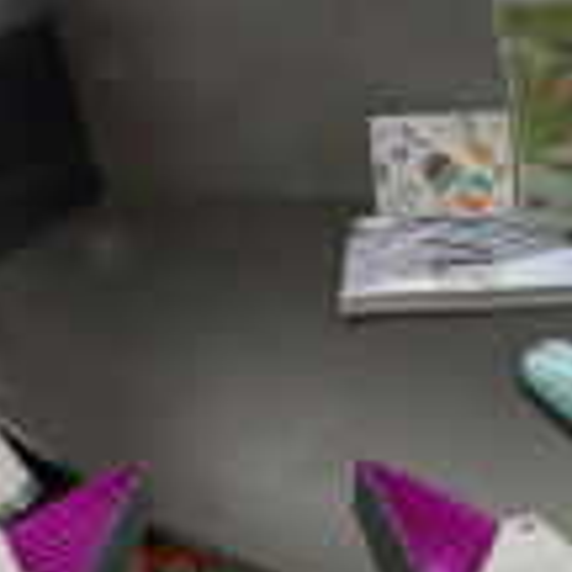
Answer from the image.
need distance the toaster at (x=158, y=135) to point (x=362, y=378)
No toaster in view, so I can't say.
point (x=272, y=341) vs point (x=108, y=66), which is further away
Point (x=108, y=66).
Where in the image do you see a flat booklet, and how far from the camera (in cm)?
(x=468, y=262), 51.5 cm
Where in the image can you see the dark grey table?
(x=230, y=309)
